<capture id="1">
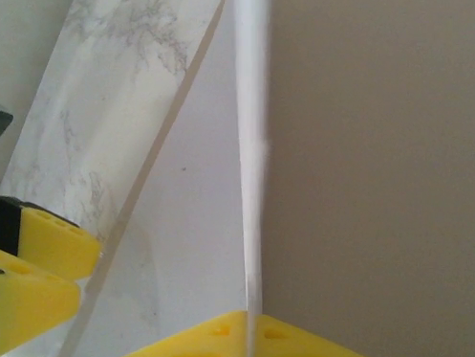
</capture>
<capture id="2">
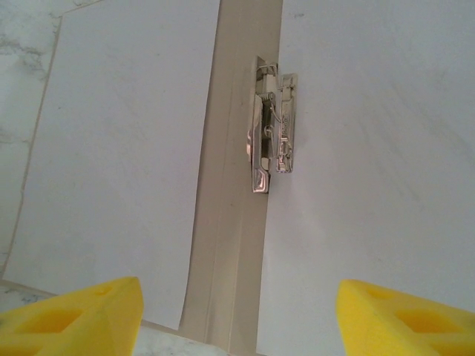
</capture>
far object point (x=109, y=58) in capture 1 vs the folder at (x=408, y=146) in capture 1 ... Point (x=109, y=58) in capture 1.
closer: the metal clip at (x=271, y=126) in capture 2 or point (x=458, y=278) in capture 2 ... Point (x=458, y=278) in capture 2.
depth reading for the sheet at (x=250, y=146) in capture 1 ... 0.171 metres.
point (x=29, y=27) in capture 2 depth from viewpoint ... 0.364 metres.
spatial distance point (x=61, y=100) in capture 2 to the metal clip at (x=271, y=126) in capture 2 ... 0.240 metres.
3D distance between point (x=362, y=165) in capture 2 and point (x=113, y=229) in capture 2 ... 0.201 metres.
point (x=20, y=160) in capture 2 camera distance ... 0.320 metres.
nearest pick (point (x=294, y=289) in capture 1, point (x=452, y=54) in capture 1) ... Point (x=452, y=54) in capture 1.
